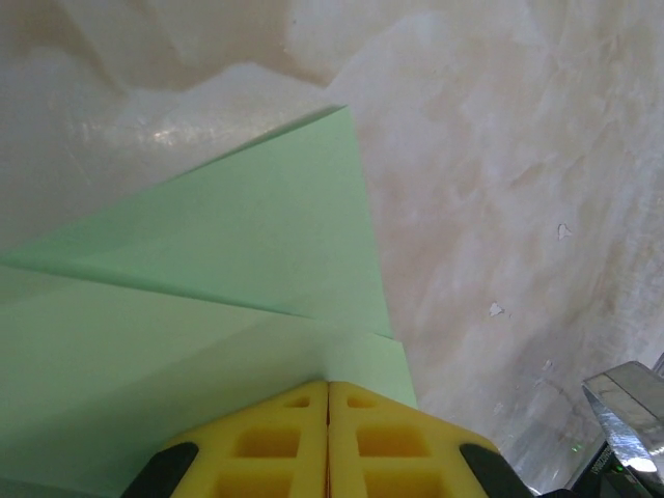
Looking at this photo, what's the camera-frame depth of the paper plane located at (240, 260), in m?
Roughly 0.070 metres.
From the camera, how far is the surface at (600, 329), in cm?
Around 24.9 centimetres.
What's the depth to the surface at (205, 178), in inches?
Its depth is about 2.5 inches.
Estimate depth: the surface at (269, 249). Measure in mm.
Estimated at 74 millimetres.
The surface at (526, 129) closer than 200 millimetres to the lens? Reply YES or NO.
YES.
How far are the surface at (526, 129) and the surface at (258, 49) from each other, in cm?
It's about 9.4 centimetres.
